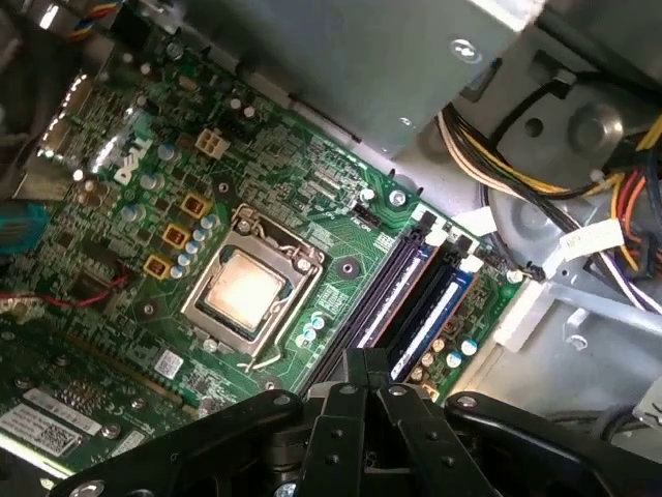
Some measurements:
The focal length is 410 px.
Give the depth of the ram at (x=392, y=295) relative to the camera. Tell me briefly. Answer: It's 7.7 inches away.
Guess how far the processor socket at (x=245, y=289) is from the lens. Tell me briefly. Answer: Maybe 8.1 inches.
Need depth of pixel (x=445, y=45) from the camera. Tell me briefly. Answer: Maybe 3.1 inches.
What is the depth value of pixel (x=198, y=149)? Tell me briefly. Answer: About 8.1 inches from the camera.
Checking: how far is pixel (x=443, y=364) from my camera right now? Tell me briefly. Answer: Pixel (x=443, y=364) sits about 8.4 inches away.
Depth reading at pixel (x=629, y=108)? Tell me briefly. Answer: I'd estimate 8.3 inches.
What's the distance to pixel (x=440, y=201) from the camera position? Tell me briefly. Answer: Around 8.5 inches.
